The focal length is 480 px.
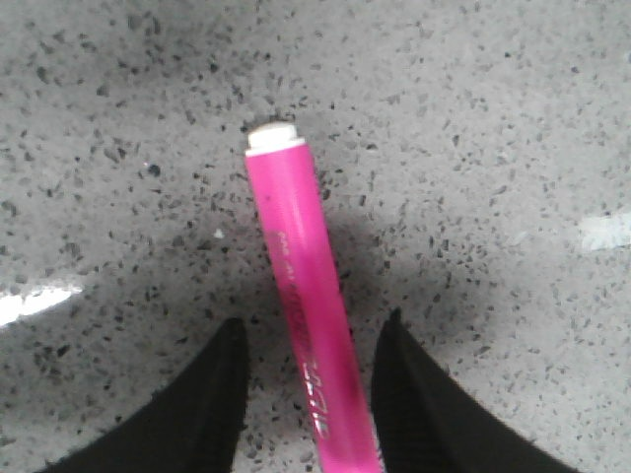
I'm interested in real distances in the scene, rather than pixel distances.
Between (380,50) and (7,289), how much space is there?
112 millimetres

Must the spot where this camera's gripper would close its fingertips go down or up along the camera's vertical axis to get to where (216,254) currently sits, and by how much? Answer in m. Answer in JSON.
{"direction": "up", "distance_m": 0.023}

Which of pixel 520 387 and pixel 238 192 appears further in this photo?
pixel 520 387

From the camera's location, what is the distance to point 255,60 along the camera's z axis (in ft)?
0.414

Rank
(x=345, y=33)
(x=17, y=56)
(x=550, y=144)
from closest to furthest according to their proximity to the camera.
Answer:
1. (x=17, y=56)
2. (x=345, y=33)
3. (x=550, y=144)

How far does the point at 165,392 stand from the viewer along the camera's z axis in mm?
80

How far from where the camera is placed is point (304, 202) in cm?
11.9

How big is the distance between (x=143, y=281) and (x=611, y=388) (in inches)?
6.30

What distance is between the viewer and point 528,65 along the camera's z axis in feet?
0.490

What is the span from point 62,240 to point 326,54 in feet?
0.268

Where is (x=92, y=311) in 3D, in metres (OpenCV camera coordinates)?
(-0.055, 0.023, 0.120)

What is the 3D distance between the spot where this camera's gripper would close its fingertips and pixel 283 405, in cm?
3.0

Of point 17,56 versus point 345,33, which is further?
point 345,33

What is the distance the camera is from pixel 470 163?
147 mm

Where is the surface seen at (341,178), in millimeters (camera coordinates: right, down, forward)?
(7, -11, 136)

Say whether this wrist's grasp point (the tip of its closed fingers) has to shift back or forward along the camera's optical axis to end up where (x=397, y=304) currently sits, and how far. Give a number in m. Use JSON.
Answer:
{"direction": "forward", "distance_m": 0.028}

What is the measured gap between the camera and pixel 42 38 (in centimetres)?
11.2

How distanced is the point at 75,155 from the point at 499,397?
143 millimetres

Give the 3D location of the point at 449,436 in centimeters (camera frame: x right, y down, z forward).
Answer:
(1.9, 3.2, 7.1)

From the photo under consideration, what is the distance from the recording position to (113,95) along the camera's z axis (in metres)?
0.117

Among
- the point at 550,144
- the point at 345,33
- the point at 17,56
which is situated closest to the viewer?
the point at 17,56

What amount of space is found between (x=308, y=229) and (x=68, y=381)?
7.0cm

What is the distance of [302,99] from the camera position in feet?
0.429

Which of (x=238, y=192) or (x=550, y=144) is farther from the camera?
(x=550, y=144)

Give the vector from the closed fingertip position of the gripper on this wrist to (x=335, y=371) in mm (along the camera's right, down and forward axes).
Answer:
(5, 6, 7)

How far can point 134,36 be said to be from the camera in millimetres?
118

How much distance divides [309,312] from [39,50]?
8.7 cm
